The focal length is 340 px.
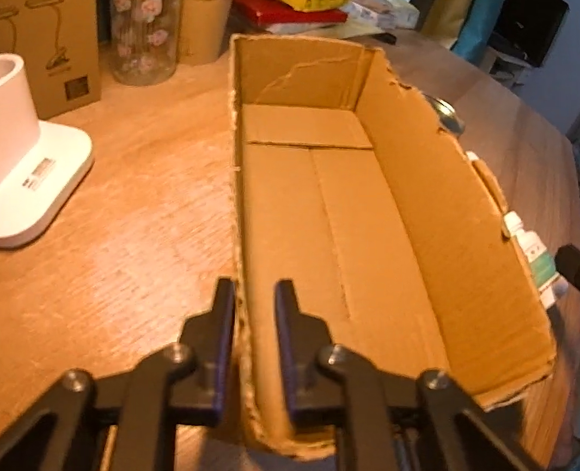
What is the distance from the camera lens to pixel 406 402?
2.76 inches

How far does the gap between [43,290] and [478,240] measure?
225 millimetres

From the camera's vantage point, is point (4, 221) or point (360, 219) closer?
point (4, 221)

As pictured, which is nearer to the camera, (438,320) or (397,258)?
(438,320)

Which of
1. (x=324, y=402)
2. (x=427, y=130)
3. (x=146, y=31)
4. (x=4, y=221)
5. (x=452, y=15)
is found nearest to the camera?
(x=324, y=402)

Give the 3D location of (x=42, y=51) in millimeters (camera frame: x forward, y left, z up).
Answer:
(167, 180, 133)

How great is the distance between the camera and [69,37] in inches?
6.97

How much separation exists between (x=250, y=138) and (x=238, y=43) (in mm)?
74

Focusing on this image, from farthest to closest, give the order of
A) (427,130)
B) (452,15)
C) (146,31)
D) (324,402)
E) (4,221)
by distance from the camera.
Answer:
(452,15), (146,31), (427,130), (4,221), (324,402)

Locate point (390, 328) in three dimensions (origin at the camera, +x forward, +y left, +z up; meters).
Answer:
(0.172, -0.055, -0.051)

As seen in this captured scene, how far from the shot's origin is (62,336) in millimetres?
128

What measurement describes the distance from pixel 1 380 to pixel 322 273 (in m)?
0.18

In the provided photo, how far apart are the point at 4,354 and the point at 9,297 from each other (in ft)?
0.10

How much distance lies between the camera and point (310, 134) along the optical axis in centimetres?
25.7

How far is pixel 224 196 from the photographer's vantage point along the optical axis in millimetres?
208

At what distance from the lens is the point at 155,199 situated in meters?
0.19

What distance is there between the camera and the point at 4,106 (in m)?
0.13

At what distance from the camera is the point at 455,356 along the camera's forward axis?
0.16m

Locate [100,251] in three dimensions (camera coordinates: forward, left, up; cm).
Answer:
(16.1, 10.2, -1.1)

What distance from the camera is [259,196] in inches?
8.25

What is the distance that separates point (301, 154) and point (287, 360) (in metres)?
0.18

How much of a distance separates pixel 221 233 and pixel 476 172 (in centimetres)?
14.6

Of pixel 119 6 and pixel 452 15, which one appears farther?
pixel 452 15
